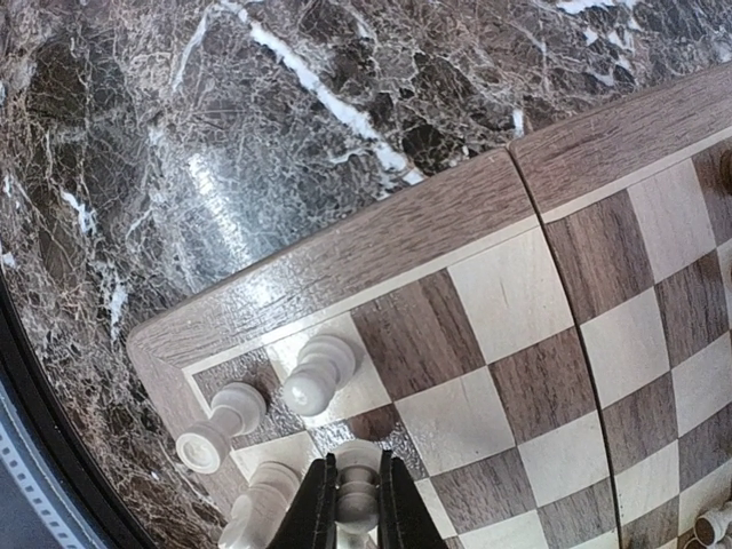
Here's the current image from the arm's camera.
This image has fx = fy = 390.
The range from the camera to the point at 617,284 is ten centimetres.
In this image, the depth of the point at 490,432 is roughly eleven centimetres.
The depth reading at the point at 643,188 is nine centimetres.
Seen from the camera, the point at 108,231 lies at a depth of fifteen centimetres.
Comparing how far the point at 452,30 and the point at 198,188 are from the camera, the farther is the point at 198,188.
